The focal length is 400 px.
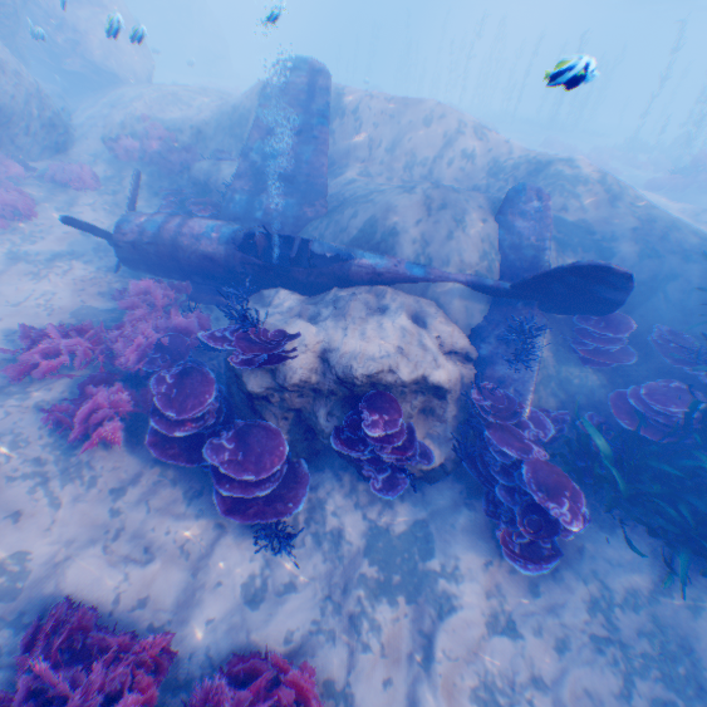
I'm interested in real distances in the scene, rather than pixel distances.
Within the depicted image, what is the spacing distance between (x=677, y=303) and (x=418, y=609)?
7992 millimetres

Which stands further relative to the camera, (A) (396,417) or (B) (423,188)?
(B) (423,188)

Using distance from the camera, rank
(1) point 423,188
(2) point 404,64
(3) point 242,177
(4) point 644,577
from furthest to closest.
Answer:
1. (2) point 404,64
2. (3) point 242,177
3. (1) point 423,188
4. (4) point 644,577

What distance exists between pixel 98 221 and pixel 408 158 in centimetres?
934

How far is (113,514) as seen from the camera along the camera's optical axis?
5670 mm

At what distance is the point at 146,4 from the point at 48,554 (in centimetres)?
5177

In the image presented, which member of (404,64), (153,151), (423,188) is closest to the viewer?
(423,188)

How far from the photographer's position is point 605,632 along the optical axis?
5498mm

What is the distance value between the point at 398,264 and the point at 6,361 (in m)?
7.39

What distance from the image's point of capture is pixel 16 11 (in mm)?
13704

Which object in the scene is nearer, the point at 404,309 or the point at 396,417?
the point at 396,417

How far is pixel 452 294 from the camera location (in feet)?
25.5

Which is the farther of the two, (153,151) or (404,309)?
(153,151)

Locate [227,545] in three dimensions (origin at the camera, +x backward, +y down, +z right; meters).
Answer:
(-5.86, 2.78, -1.83)

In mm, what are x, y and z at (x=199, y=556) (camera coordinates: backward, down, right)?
(-5660, 2850, -2174)

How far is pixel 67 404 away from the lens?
20.3 feet

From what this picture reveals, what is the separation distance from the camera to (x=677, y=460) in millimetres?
6560

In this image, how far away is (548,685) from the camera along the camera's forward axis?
5213 millimetres

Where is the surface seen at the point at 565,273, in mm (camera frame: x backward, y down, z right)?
(-6830, -1367, 3580)

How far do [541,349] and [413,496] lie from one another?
3.87 m

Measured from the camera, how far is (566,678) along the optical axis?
5252mm

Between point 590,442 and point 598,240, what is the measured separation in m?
5.04

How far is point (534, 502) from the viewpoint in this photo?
19.2 ft
